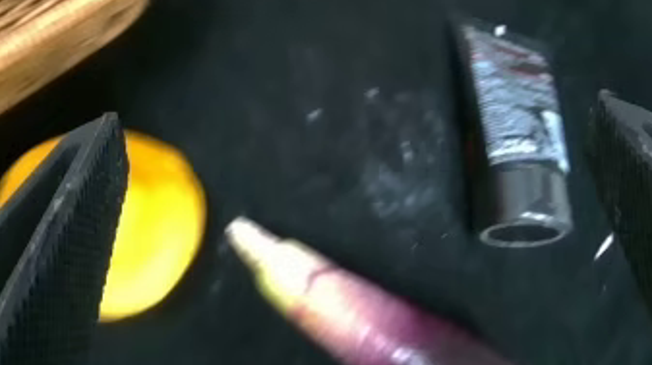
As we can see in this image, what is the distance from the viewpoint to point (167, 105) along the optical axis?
0.28 m

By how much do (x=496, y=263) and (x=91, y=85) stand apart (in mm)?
227

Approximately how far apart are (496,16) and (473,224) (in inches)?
5.05

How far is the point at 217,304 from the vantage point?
0.896ft

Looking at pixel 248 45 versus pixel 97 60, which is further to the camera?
pixel 248 45

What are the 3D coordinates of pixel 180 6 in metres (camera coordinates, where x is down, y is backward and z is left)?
(-0.082, -0.284, 0.067)

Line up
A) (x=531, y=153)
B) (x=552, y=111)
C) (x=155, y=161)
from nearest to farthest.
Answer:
(x=155, y=161) → (x=531, y=153) → (x=552, y=111)

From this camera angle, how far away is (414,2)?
1.136 feet

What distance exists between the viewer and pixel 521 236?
33.6cm

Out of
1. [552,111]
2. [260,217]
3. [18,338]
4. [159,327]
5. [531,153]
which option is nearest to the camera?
[18,338]

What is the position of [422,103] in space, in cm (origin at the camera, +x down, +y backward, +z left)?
(-4.3, -33.9, -5.2)

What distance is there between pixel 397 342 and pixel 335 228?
6.1cm

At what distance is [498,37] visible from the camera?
36.6cm

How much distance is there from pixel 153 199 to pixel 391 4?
0.595 ft

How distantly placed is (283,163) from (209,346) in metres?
0.09

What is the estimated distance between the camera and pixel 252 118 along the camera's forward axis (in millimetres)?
292

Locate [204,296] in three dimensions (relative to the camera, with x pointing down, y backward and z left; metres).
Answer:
(0.049, -0.271, 0.053)

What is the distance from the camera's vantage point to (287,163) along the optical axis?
29.8 cm

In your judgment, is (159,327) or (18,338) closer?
(18,338)

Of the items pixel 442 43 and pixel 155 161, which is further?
pixel 442 43

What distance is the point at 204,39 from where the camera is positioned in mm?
287

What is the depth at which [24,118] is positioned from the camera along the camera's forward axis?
0.811ft

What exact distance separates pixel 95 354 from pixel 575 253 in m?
0.27
